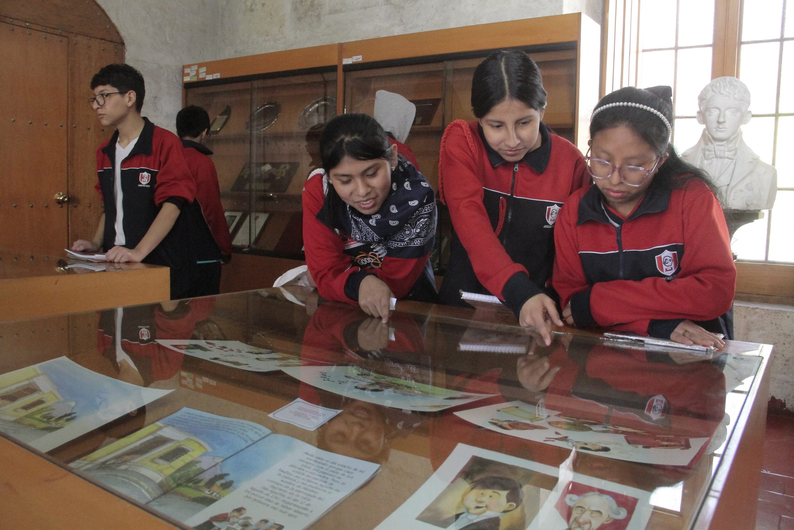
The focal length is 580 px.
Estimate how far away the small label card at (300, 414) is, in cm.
67.5
